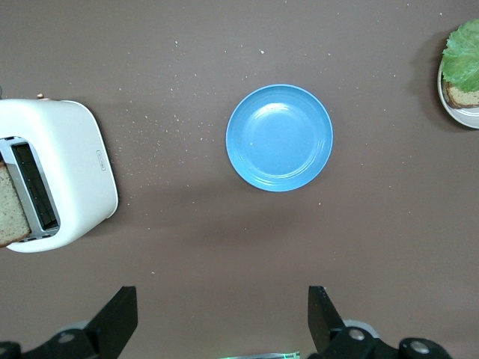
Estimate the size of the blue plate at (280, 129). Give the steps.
Real span: about 19.5 cm
Edges: (279, 84), (279, 191)
Span in the image = 191 - 84 = 107 px
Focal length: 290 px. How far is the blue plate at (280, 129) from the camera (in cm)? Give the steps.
Depth = focal length * real span / span in the image = 290 * 19.5 / 107 = 52.9 cm
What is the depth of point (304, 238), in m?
0.606
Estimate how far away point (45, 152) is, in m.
0.396
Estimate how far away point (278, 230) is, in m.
0.601
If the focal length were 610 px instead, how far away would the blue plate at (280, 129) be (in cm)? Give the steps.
Depth = focal length * real span / span in the image = 610 * 19.5 / 107 = 111.2 cm
